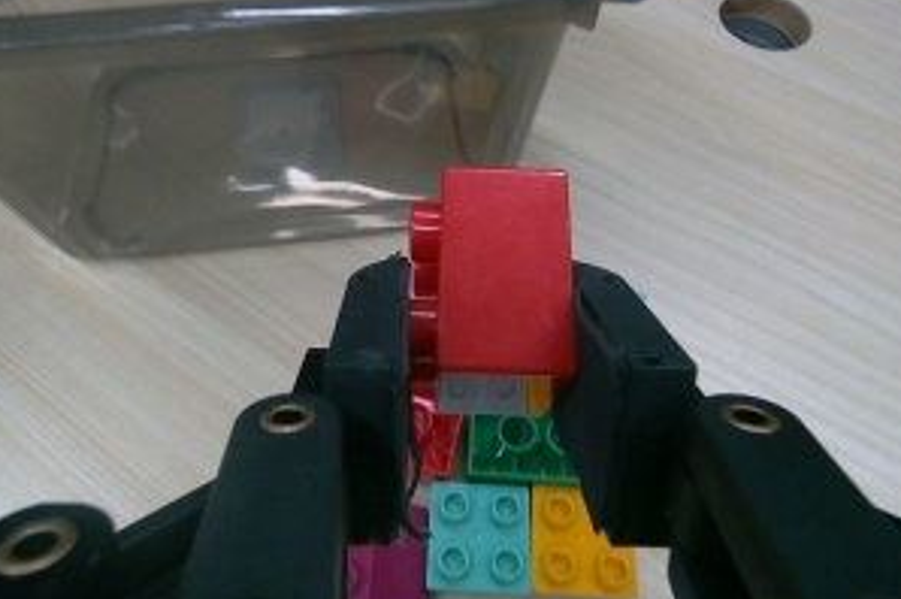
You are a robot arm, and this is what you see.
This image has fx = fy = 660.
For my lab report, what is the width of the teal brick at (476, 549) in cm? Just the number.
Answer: 3.0
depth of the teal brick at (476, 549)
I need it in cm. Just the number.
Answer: 20.1
